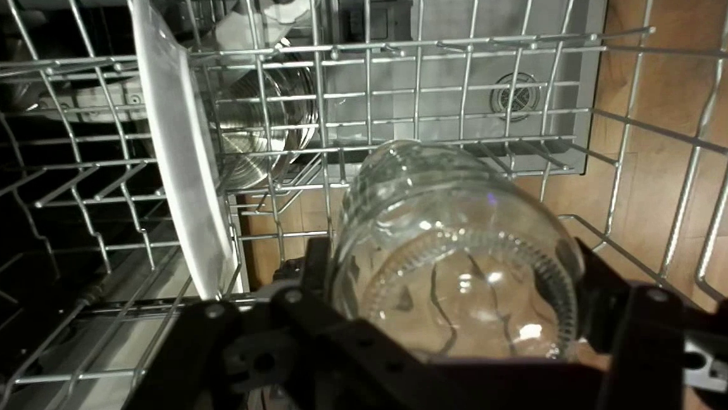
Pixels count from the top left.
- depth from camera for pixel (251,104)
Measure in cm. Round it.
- 41 centimetres
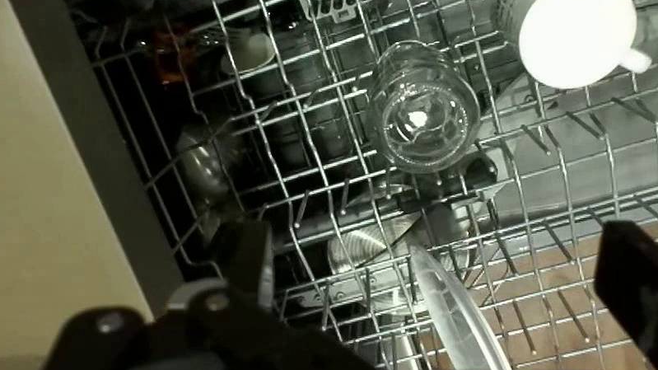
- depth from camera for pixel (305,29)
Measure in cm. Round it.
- 54 centimetres
